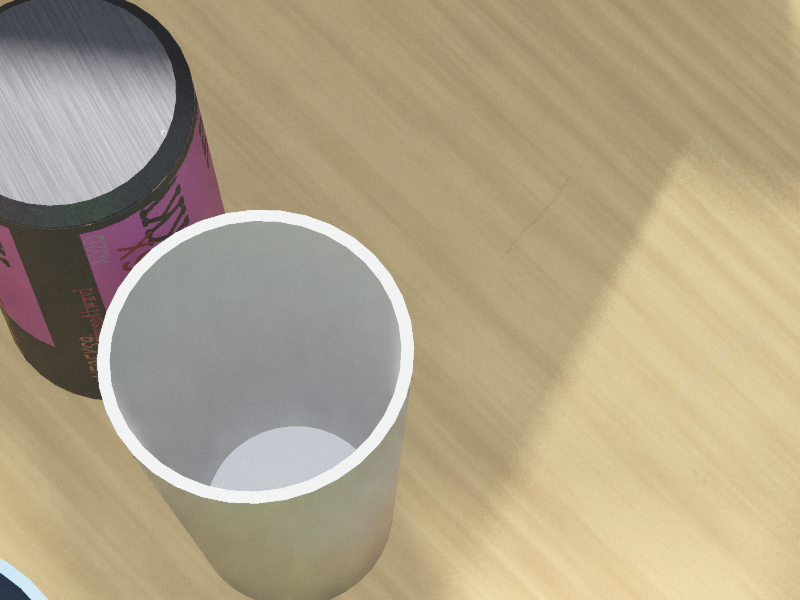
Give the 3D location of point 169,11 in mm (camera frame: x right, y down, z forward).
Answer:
(-67, -84, 953)

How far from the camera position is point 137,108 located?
0.803 m

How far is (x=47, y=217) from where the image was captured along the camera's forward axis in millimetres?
795

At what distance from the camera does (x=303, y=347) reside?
0.854 meters

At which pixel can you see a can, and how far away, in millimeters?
(89, 170), 797 millimeters

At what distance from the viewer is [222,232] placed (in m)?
0.802

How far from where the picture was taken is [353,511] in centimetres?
80.9

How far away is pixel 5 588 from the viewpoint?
80.0 cm

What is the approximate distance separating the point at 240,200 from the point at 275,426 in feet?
0.236

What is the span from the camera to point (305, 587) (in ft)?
2.815

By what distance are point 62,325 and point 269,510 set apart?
105 millimetres

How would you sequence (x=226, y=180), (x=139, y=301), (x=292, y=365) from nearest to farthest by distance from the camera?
(x=139, y=301) < (x=292, y=365) < (x=226, y=180)

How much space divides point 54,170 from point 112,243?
0.082ft

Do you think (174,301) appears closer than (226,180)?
Yes

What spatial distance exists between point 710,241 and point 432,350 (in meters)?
0.084

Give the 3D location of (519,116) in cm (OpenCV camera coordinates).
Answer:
(3.4, -5.2, 93.3)

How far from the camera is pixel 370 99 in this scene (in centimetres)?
93.8

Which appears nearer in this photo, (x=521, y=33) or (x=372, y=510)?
(x=372, y=510)
